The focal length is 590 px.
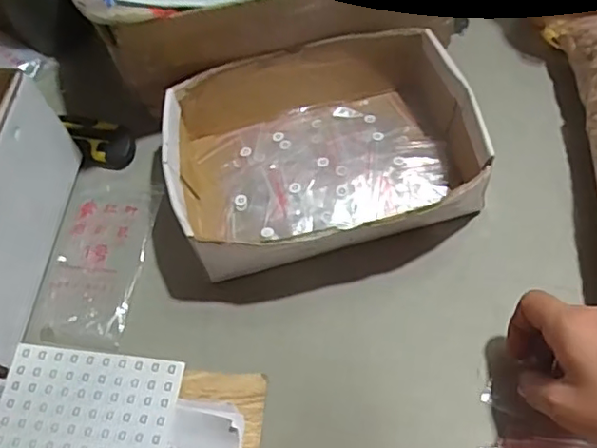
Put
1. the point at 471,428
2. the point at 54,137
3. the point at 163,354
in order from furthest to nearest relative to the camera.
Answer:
the point at 54,137
the point at 163,354
the point at 471,428

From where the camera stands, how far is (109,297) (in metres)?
0.468

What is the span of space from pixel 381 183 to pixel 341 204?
0.131ft

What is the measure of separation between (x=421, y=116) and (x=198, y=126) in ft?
0.673

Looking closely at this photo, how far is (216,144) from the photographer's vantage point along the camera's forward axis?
0.540m

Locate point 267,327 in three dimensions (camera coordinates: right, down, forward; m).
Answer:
(-0.023, 0.077, 0.440)

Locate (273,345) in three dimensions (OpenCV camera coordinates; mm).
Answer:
(-18, 89, 435)

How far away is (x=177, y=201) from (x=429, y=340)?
0.213 metres

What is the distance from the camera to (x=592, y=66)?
1.613 feet

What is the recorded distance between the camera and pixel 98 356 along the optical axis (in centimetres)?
42.9

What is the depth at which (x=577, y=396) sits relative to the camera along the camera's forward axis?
0.316 meters

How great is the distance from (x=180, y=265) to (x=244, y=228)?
60mm

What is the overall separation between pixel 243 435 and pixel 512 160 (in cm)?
31.7

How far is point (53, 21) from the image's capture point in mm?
589

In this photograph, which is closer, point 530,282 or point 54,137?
point 530,282

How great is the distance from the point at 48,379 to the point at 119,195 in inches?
6.56

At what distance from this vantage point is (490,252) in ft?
1.501

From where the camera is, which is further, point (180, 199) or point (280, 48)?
point (280, 48)

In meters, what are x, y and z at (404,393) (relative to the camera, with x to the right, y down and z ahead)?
(0.076, 0.122, 0.420)

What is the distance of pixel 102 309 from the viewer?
0.462 m

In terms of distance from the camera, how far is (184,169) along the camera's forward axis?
1.718ft

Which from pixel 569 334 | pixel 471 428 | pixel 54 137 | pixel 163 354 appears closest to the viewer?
pixel 569 334

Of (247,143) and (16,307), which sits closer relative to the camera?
(16,307)
